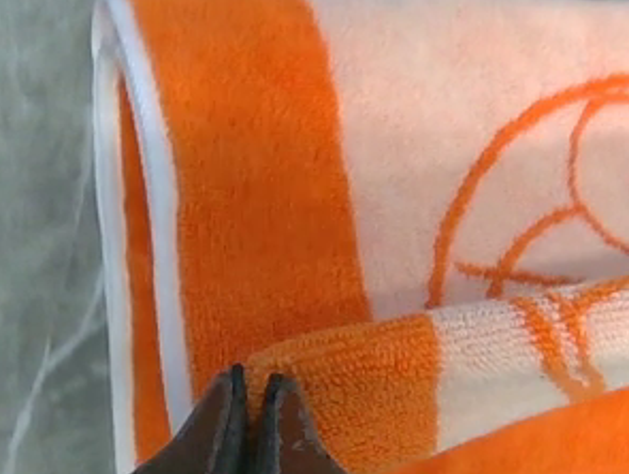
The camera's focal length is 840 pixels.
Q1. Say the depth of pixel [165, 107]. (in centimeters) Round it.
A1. 21 centimeters

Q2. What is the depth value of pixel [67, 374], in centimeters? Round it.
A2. 24 centimeters

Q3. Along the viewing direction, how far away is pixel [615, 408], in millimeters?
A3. 303 millimeters

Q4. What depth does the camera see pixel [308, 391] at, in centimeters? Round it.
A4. 15 centimeters

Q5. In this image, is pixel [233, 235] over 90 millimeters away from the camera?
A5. Yes

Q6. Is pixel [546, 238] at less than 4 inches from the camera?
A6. No

